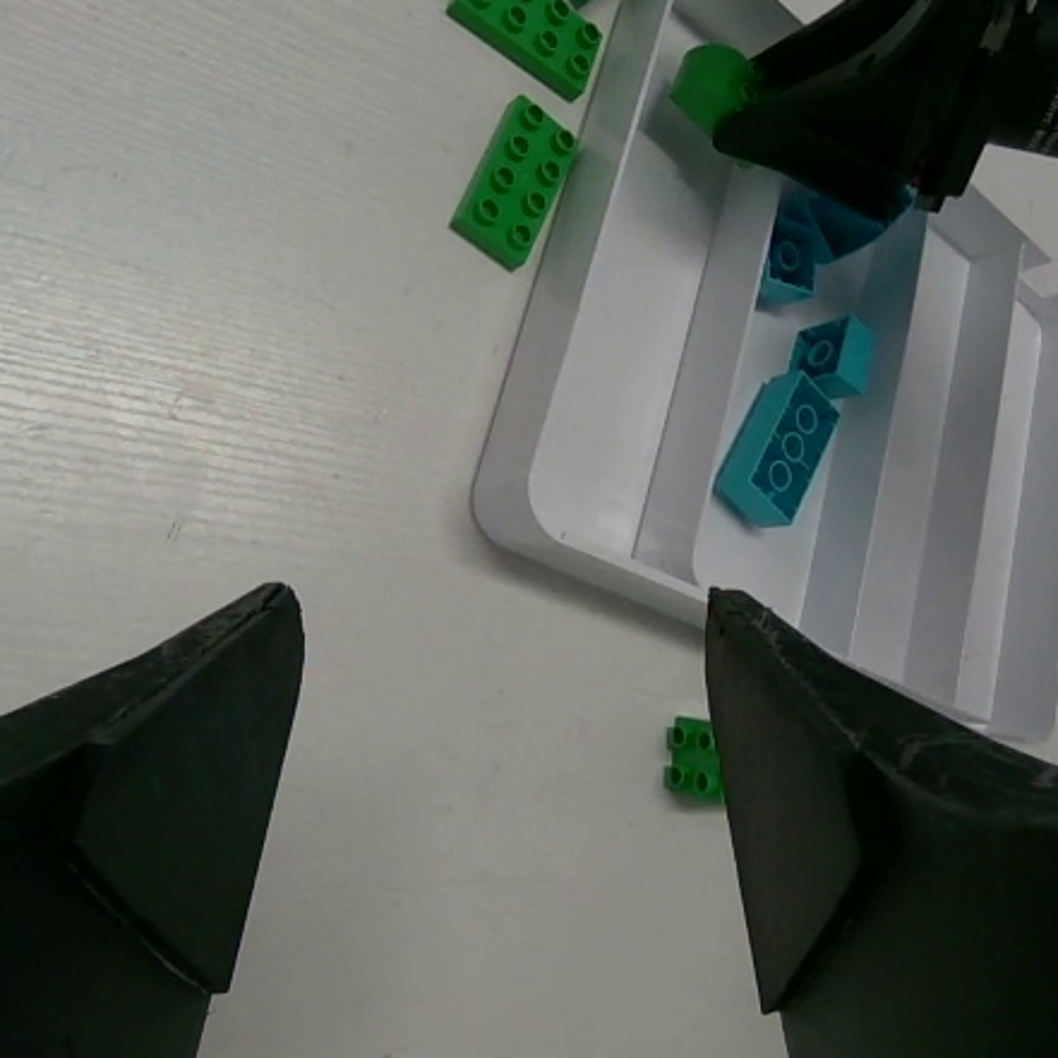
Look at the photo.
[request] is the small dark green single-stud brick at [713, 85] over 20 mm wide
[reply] Yes.
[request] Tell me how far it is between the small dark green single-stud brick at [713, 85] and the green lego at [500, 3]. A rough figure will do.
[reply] Approx. 93 mm.
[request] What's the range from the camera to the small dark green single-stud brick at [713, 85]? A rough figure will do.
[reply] Approx. 389 mm.
